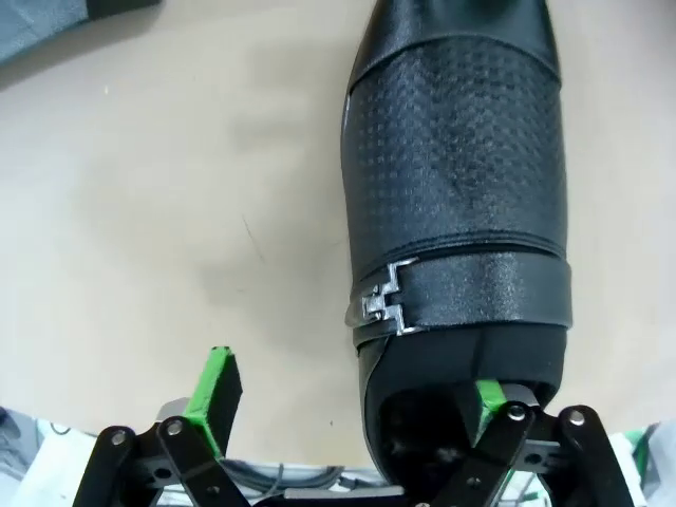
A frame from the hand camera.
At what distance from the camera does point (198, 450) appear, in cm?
The depth is 8.1 cm.
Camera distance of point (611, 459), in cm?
The depth is 6.6 cm.
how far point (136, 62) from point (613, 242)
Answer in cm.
About 27.9 cm.
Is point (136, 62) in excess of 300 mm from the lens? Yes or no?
No.
